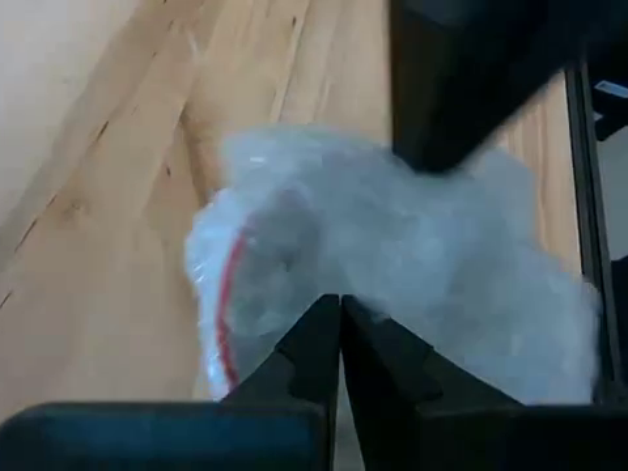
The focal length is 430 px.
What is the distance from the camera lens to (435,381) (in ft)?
0.208

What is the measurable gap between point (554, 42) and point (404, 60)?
30 millimetres

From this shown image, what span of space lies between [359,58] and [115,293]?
21.3 centimetres

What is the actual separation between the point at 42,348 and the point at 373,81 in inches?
9.54

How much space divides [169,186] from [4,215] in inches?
3.06

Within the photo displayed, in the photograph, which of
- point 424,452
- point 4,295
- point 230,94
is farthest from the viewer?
point 230,94

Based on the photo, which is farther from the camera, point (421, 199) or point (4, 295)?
point (4, 295)

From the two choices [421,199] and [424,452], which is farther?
[421,199]

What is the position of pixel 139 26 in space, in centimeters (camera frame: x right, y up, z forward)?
(-10.6, 12.7, 25.4)

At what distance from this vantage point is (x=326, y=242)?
0.371 feet

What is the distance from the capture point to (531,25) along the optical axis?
0.279 feet

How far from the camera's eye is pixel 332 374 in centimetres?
6.7

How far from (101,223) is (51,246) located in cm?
2.5

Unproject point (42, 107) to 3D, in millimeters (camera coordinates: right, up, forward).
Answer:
(-145, 68, 220)

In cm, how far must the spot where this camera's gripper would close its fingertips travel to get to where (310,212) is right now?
2.8

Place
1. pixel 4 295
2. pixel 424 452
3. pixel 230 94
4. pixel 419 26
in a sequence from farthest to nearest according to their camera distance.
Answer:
pixel 230 94, pixel 4 295, pixel 419 26, pixel 424 452

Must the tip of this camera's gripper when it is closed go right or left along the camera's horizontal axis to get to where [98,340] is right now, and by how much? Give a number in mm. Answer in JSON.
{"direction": "left", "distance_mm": 104}

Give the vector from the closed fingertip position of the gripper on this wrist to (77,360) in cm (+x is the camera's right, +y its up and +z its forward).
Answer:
(-11.1, -3.5, 7.3)

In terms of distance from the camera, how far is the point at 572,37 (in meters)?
0.087

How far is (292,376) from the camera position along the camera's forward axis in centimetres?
6.4

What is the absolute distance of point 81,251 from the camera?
0.199 metres

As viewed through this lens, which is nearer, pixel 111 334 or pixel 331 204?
pixel 331 204

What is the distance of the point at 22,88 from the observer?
0.221 m

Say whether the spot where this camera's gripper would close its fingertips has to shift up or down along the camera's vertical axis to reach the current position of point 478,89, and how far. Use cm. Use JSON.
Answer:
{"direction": "up", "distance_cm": 5.2}

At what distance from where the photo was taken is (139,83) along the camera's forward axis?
0.786 feet

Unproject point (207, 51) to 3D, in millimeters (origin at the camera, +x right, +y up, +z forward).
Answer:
(-66, 113, 260)

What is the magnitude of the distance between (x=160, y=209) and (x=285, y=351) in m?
0.165
